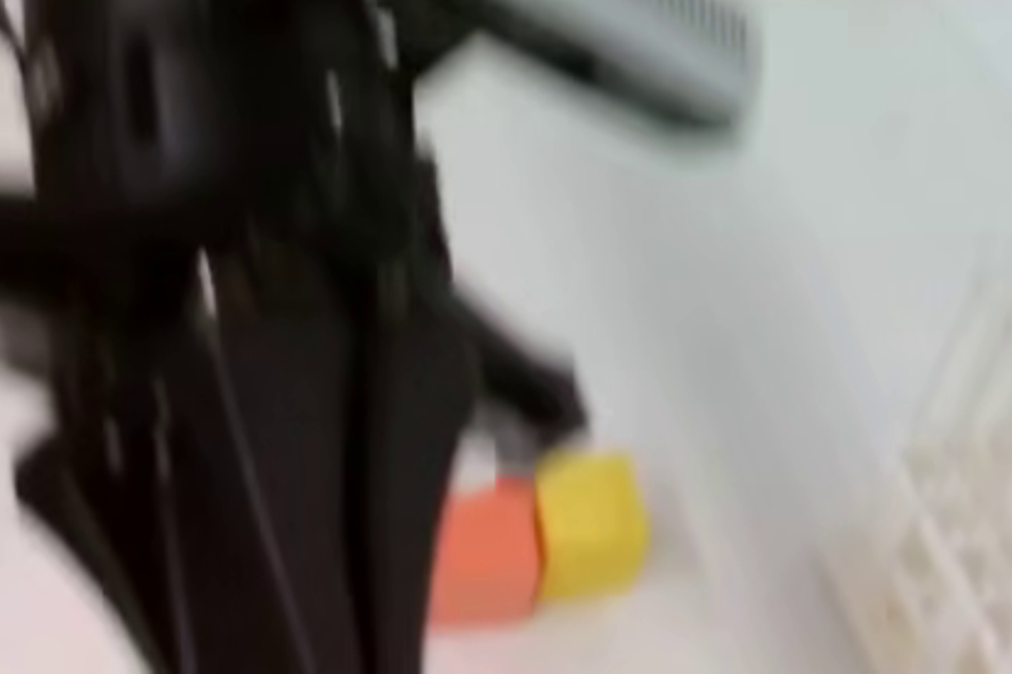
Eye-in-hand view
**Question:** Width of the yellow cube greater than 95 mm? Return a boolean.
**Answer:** False

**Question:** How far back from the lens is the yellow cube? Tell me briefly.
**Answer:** The camera depth at the yellow cube is 528 mm.

